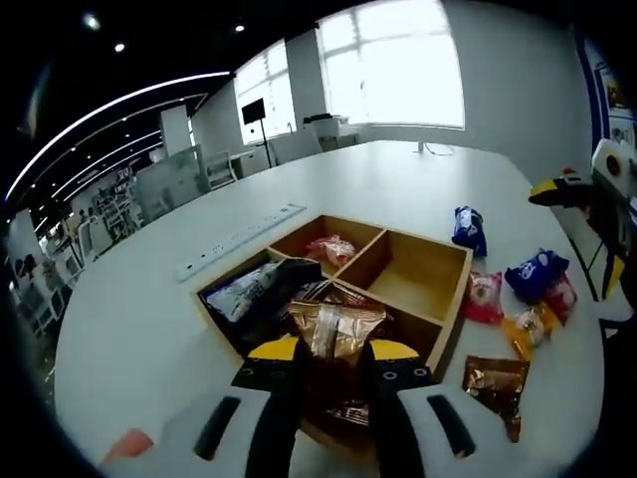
Q: For the log: distance between point (290, 358) and the brown nut packet near (335, 329)?
A: 3.3cm.
Q: For the log: distance between point (233, 127) and the wooden tray near (446, 299)?
A: 483.3cm.
Q: For the log: distance between point (478, 175) and point (335, 139)?
A: 179.4cm.
Q: For the log: distance between point (262, 349) and point (329, 137)?
A: 233.9cm.
Q: Could you estimate how far the wooden tray near (446, 299) is from the camera?
A: 18.0cm.
Q: how far away is point (329, 137) from the camera in this shot
A: 209.8cm.
